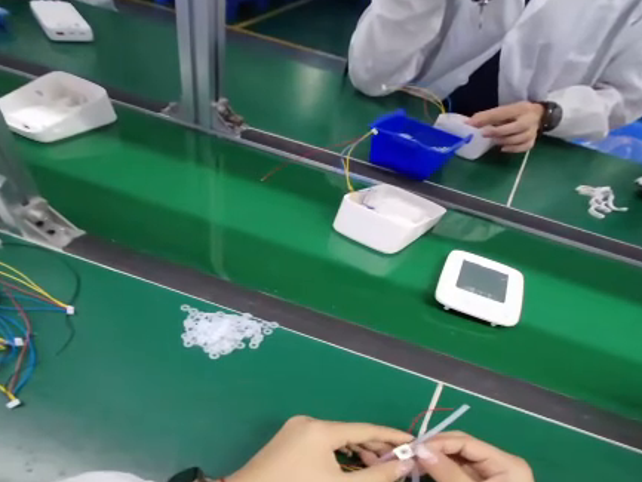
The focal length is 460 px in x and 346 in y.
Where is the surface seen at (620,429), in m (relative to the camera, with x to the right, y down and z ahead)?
(0.266, 0.215, 0.368)

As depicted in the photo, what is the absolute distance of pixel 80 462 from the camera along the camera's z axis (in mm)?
278

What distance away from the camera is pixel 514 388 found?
0.389 m

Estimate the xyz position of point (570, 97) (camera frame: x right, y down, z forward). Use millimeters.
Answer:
(390, -284, 834)

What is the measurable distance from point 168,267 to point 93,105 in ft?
1.118

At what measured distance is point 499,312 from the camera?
469 mm

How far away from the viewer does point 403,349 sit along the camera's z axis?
1.342 feet

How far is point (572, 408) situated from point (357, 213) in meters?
0.341

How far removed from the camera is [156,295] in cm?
42.2

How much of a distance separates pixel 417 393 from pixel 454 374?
0.047 meters

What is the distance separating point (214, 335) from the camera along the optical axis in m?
0.386

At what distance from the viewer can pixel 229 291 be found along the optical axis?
0.447 meters

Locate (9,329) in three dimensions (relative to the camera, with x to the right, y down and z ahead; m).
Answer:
(-0.247, 0.091, 0.354)

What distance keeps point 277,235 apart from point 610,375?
0.422 meters

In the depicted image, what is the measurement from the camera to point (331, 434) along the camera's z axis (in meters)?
0.256

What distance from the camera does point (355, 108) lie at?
0.926 m
